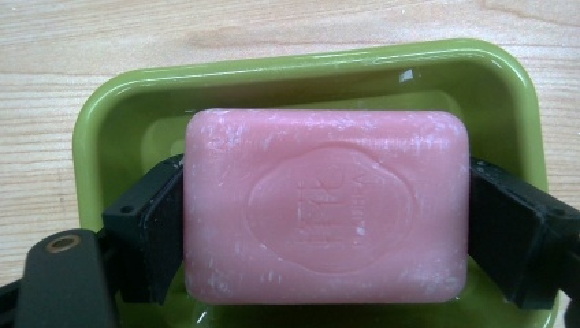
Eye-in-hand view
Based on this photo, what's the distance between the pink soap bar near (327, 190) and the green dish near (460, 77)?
About 57 millimeters, straight-line.

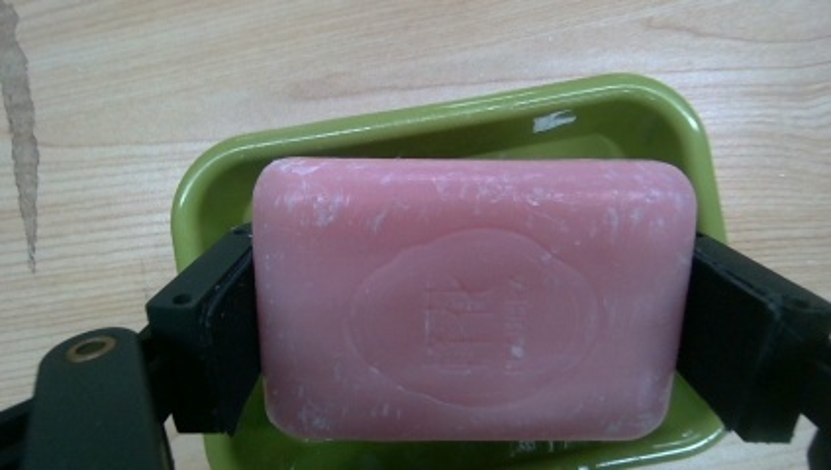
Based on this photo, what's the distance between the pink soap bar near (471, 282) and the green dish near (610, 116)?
About 68 millimeters, straight-line.

